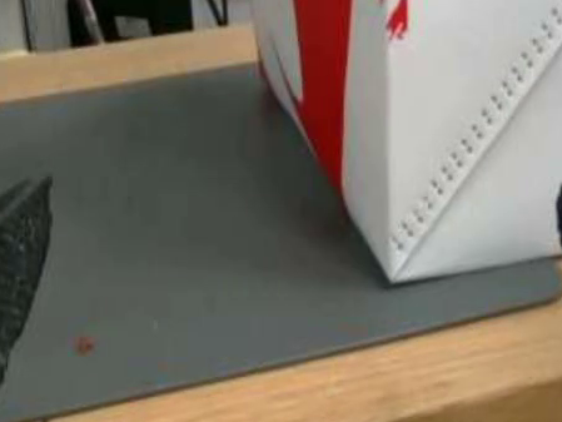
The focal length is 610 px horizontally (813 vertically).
How far away does the spot at pixel x=69, y=218 sit from the point where this was shot?
Approx. 0.287 m.
Where along the depth axis is the spot at pixel x=69, y=31, counting from the camera?
Approx. 2.477 m.
Depth estimate for the spot at pixel x=403, y=317, please.
Approx. 0.185 m.
Would the spot at pixel x=377, y=410 be more than 0.1 m from the camera in this shot? Return a boolean.
True
closer to camera: the spot at pixel x=535, y=307 or the spot at pixel x=147, y=0?
The spot at pixel x=535, y=307.
How far away from the viewer does the spot at pixel x=262, y=134 sit?
Approx. 0.364 m.
Taking depth into account, what's the distance between the spot at pixel x=377, y=410 and the spot at pixel x=535, y=307?
Approx. 0.062 m.
